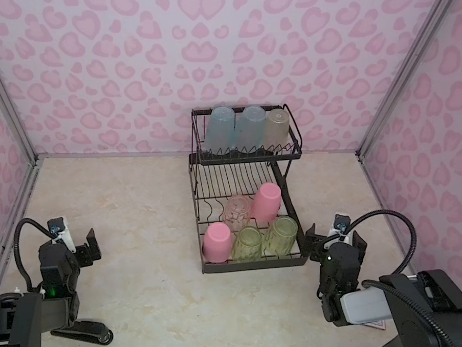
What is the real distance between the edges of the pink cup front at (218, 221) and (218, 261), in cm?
11.6
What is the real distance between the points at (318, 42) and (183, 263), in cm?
71.7
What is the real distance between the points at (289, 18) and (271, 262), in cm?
64.9
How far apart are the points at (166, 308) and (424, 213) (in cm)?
77.2
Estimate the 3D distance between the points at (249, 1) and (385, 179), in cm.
73.6
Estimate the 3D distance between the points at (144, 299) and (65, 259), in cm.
27.8
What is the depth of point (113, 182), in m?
1.157
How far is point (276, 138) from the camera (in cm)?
94.6
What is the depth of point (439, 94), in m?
0.918
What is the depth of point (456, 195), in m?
0.872
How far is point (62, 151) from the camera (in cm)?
125.5
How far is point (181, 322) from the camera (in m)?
0.863
